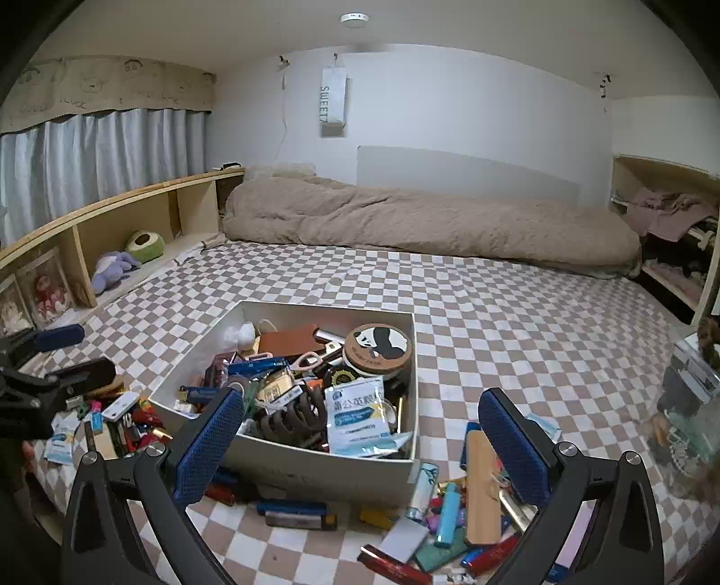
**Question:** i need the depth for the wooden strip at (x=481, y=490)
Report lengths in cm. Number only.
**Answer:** 25.2

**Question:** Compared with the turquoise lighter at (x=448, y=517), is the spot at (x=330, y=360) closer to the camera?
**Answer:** Nope.

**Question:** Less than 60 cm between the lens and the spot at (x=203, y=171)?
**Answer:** Nope.

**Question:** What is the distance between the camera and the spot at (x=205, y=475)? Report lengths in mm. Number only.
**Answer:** 69

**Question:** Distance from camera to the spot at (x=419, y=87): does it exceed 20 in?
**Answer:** Yep.

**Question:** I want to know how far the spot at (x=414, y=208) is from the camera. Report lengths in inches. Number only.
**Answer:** 41.1

